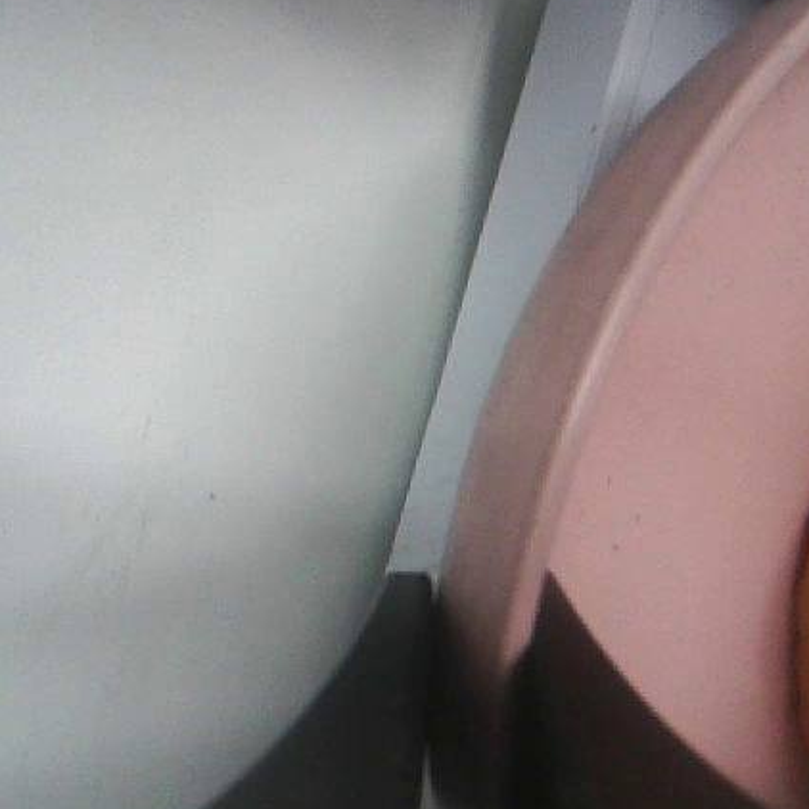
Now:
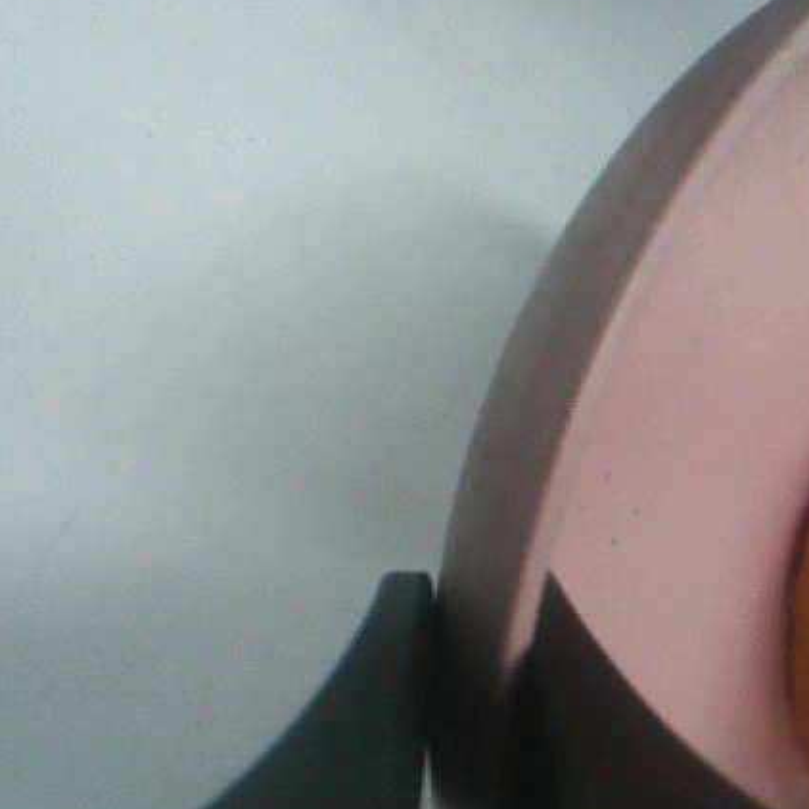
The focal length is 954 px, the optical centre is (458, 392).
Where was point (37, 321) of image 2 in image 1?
out of view
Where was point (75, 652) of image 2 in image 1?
out of view
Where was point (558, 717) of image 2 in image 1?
on the gripper
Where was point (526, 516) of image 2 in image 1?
moved
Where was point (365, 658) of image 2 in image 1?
on the gripper
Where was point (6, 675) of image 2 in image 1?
out of view
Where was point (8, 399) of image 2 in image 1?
out of view
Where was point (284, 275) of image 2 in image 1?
out of view
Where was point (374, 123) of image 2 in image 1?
out of view
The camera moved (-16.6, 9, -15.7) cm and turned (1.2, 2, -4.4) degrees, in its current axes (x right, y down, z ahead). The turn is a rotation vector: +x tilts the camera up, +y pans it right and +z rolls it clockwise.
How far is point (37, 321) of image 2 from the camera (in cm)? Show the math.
Match in image 1: out of view, so can't triangulate
Estimated depth ≈ 20.6 cm
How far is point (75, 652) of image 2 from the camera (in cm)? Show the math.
Match in image 1: out of view, so can't triangulate
Estimated depth ≈ 22.4 cm
